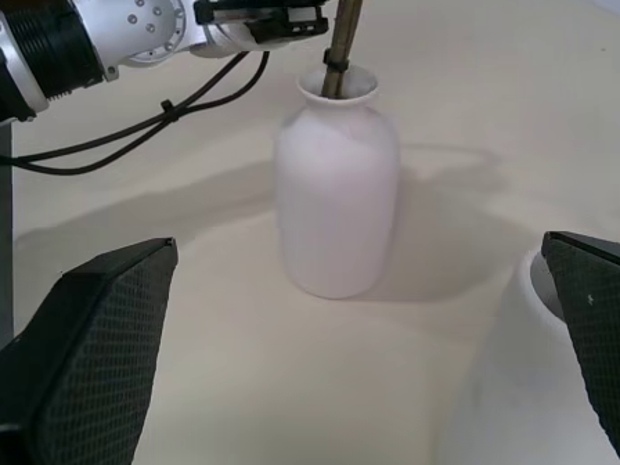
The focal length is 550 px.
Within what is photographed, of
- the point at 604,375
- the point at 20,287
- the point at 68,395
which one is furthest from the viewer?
the point at 20,287

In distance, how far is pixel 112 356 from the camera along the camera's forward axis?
7.3cm

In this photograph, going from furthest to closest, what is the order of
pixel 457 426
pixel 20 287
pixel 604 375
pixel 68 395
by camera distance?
pixel 20 287
pixel 457 426
pixel 604 375
pixel 68 395

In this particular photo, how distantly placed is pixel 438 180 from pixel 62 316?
1.403ft

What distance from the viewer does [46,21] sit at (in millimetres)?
319

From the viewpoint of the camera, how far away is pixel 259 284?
38.1 cm

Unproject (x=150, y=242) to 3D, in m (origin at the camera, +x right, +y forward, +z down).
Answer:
(-0.027, 0.094, 0.002)

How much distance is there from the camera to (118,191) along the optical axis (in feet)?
1.492

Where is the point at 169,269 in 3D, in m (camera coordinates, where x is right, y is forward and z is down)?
(-0.025, 0.098, 0.006)

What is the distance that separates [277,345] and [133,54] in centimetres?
20.6

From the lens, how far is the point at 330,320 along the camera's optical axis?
35.9 centimetres

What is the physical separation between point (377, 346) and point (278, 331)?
63 mm

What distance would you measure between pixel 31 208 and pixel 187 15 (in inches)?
8.28

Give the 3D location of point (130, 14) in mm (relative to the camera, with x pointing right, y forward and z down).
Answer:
(-111, 333, -135)

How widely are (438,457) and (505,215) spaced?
0.711 ft

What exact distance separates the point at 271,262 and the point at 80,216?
0.530 ft

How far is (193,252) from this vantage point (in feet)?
1.329

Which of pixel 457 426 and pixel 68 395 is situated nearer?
pixel 68 395

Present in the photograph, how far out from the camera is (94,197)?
17.74 inches

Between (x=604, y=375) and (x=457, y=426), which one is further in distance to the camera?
(x=457, y=426)

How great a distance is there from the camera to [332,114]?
29.2 centimetres

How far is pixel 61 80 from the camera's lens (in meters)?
0.332

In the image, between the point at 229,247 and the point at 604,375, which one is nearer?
the point at 604,375
